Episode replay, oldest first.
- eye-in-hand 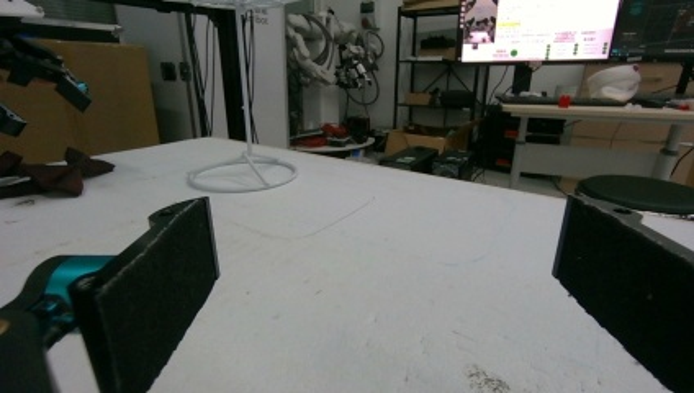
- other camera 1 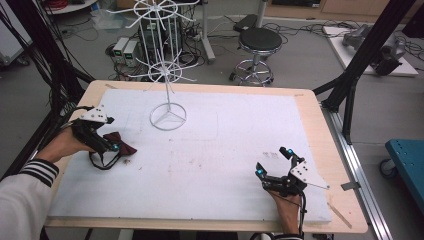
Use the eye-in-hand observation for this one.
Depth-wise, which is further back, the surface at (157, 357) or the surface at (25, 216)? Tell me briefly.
The surface at (25, 216) is more distant.
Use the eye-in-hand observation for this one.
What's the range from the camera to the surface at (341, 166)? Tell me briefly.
0.512 m or so.
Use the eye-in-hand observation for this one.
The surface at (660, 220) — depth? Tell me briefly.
I'd estimate 0.328 m.
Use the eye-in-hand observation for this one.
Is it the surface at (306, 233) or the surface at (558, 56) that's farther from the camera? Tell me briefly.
I'd go with the surface at (558, 56).
